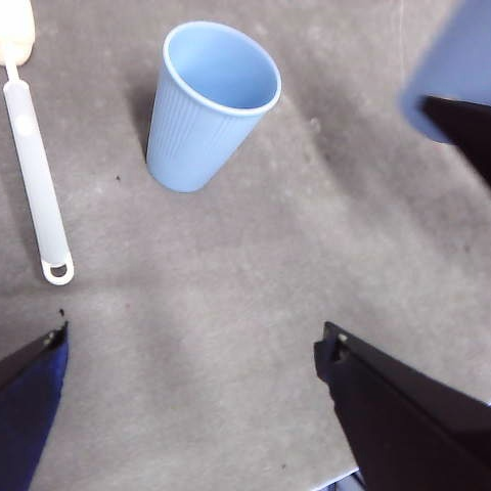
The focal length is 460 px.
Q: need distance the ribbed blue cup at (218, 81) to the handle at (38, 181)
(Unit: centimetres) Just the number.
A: 15.3
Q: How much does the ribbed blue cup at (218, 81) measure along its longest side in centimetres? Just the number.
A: 11.5
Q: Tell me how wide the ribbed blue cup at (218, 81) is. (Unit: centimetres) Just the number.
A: 7.5
